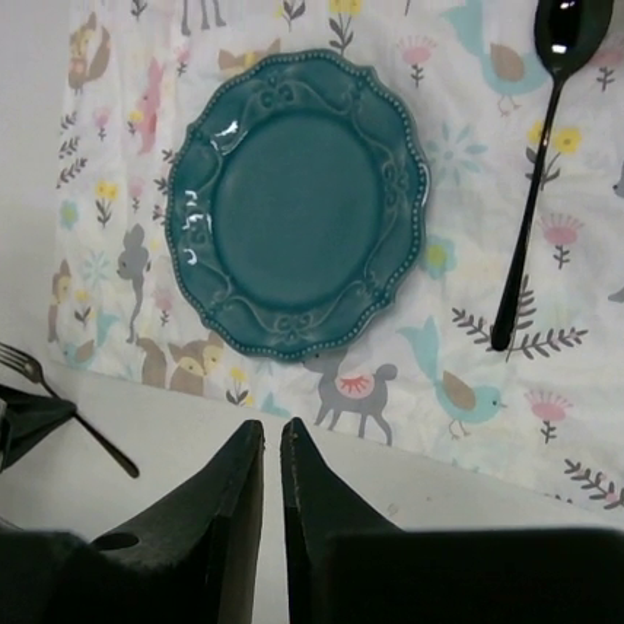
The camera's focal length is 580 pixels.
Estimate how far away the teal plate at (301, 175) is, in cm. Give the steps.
True size: about 20.1 cm
Edge pixels: (280, 358), (312, 51)
Size in pixels = sqrt((312 - 280)^2 + (358 - 51)^2) = 309 px
Depth = focal length * true size / size in pixels = 580 * 20.1 / 309 = 37.7 cm
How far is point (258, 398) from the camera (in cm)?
43.0
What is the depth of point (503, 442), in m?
0.341
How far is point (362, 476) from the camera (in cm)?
39.1
